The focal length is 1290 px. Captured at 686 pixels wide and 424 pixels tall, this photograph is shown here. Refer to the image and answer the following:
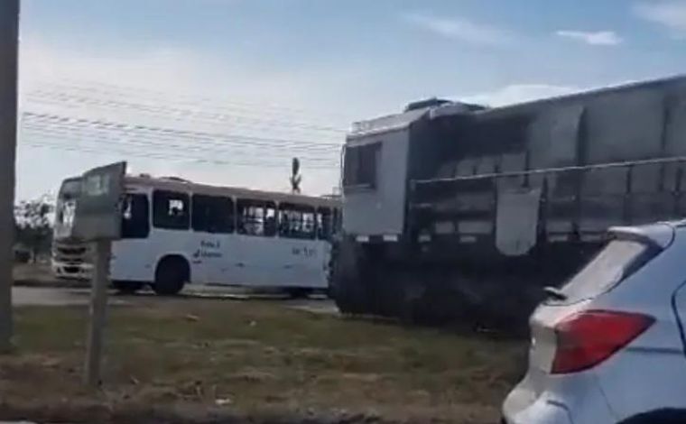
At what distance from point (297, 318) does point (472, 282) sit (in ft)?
12.3

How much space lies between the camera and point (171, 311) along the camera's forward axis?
81.5ft

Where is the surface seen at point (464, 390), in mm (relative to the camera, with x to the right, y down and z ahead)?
(1240, 1821, 13148)

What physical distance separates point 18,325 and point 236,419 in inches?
369

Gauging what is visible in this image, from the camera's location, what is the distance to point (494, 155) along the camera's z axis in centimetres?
2095

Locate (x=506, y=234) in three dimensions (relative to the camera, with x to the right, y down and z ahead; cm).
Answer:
(255, 34, 2006)

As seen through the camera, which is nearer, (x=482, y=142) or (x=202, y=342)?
(x=202, y=342)

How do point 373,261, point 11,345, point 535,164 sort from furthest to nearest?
point 373,261
point 535,164
point 11,345

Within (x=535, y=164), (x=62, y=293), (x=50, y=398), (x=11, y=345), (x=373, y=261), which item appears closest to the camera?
(x=50, y=398)

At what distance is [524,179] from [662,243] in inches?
555

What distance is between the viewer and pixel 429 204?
22.0m

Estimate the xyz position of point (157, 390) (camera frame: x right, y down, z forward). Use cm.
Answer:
(-175, 168, 1216)

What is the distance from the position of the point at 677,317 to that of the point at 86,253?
30.1 metres

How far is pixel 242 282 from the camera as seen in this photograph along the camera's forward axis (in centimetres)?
3638

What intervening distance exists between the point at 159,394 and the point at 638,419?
7134 millimetres

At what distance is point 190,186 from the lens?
35219mm

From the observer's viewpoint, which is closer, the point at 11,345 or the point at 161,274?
the point at 11,345

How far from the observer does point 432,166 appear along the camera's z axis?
22.1 metres

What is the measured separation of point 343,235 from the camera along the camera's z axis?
25.1 metres

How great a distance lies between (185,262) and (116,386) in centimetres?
2270

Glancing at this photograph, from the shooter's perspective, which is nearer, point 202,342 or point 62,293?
point 202,342

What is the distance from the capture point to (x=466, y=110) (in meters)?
21.8

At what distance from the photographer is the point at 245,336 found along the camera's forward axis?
18656mm
